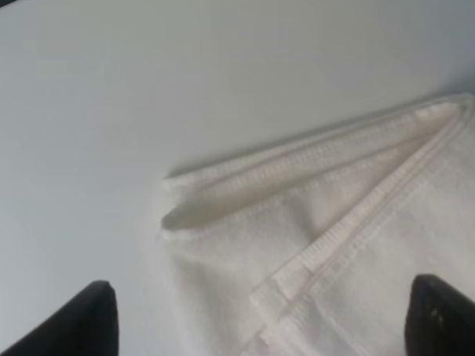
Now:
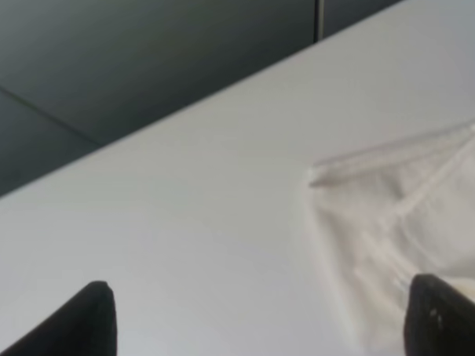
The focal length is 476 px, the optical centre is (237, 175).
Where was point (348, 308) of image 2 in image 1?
out of view
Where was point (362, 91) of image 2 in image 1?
[254, 43]
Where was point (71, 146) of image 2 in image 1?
out of view
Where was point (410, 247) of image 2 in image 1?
[323, 315]
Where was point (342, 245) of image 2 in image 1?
[218, 316]
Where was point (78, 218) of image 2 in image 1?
out of view
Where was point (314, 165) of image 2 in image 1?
[172, 176]
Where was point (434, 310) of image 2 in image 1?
on the gripper
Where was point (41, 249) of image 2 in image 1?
out of view
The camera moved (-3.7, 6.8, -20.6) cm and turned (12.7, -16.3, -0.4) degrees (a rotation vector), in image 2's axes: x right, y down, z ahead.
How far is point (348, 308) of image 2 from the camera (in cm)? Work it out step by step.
Match in image 1: out of view, so can't triangulate
Depth by eye ≈ 42.4 cm
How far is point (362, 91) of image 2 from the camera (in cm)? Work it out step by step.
Match in image 1: (254, 43)
Lens distortion: small
Corrected for the turn = (254, 43) rotated by (-12.7, 16.3, 0.4) degrees = (393, 149)
Parallax in y = 149 - 91 = 58 px
Pixels from centre = 149 - 175 = -26 px
Depth = (focal length * move down - pixels from centre * move ahead) / parallax = (476 * 6.8 - (-26) * (-20.6)) / 58 = (3236.8 - 535.6) / 58 = 2701.2 / 58 = 46.6 cm
